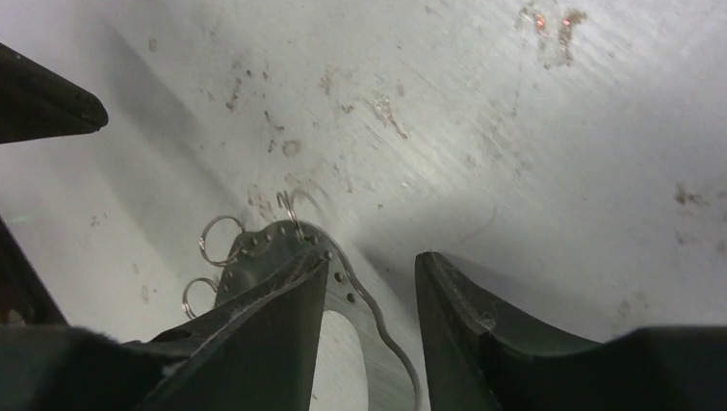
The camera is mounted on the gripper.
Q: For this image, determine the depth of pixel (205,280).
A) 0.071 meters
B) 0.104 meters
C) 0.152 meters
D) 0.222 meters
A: D) 0.222 meters
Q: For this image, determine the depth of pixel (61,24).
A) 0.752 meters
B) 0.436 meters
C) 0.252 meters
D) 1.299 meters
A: C) 0.252 meters
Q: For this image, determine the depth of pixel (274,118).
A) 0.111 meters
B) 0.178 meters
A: B) 0.178 meters
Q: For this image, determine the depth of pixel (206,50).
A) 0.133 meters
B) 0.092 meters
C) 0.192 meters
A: C) 0.192 meters
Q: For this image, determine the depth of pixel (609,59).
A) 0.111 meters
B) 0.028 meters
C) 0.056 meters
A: A) 0.111 meters
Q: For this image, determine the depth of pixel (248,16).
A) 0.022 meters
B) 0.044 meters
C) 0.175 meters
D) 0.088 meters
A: C) 0.175 meters
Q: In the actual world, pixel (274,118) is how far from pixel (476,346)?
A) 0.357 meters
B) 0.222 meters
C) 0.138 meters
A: C) 0.138 meters
